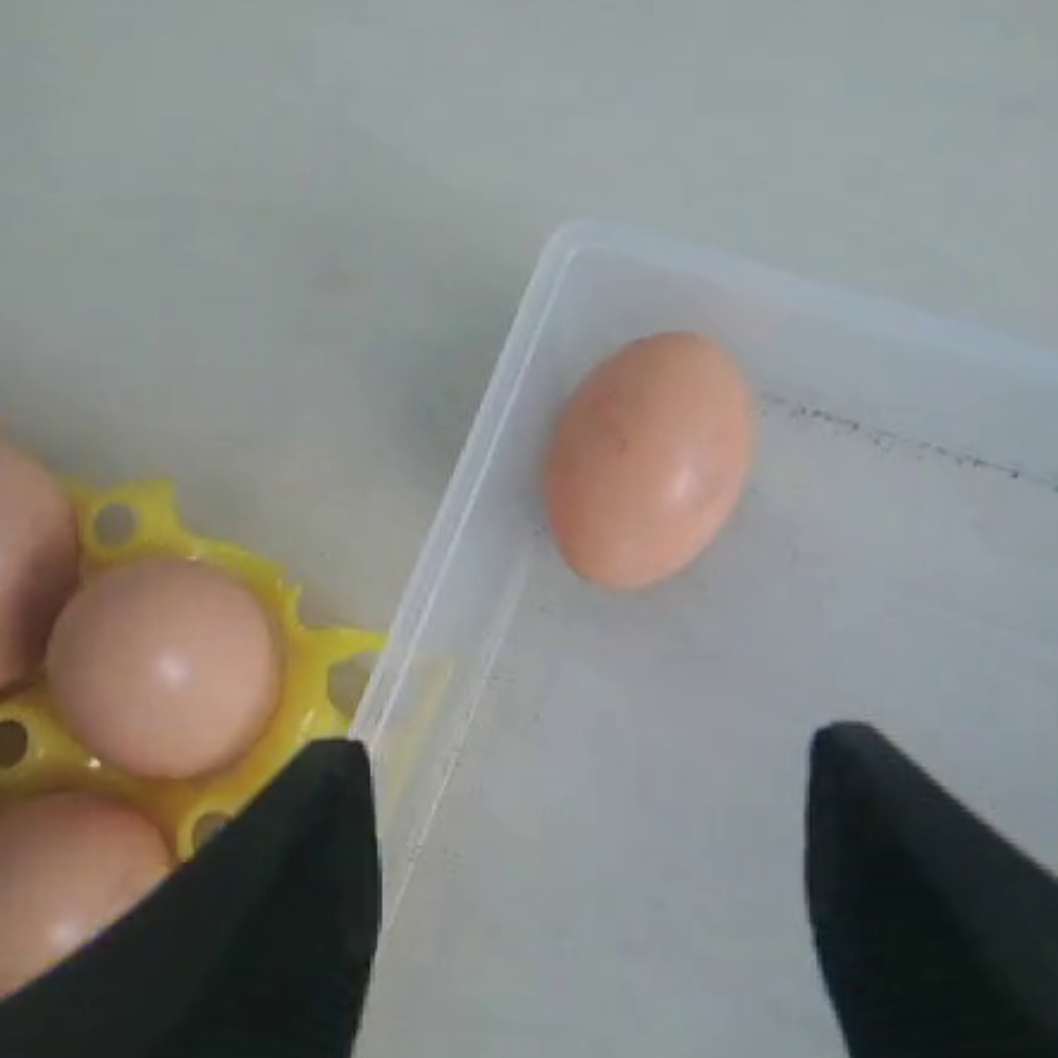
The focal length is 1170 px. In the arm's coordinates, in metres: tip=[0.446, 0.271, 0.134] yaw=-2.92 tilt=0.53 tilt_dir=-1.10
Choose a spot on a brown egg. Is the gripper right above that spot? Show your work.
Brown egg: at (650, 454)
Spot straight below the gripper: (661, 743)
Offset right in the picture ≈ 0.000 m
Offset up in the picture ≈ 0.059 m
Picture right, in the arm's axes = (cos(yaw), sin(yaw)) = (cos(-2.92), sin(-2.92)) = (-0.976, -0.220)
Picture up, in the arm's axes = (-sin(yaw), cos(yaw)) = (0.220, -0.976)
Move = offset right × picture right + offset up × picture up = 0.000 × (-0.976, -0.220) + 0.059 × (0.220, -0.976) = (0.013, -0.058) m
New position = tip + move = (0.446, 0.271) + (0.013, -0.058) = (0.459, 0.213) m
Length of the move = √(0.013² + (-0.058)²) = 0.059 m
Lined up (within 0.02 m)? 0.059 ≥ 0.02, so no
